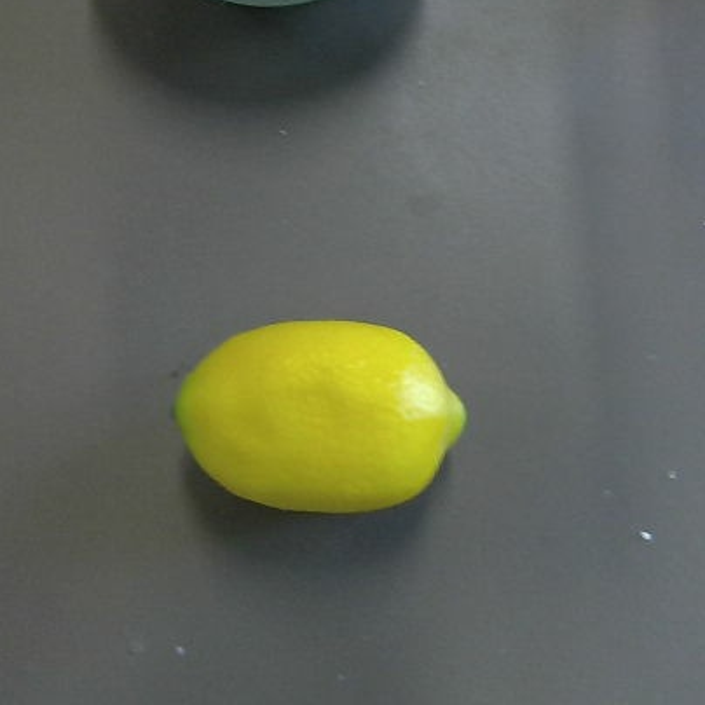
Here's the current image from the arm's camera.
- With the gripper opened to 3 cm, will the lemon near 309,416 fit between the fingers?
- no
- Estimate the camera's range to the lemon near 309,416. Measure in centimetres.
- approximately 23.6 cm
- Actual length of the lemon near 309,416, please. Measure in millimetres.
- approximately 92 mm
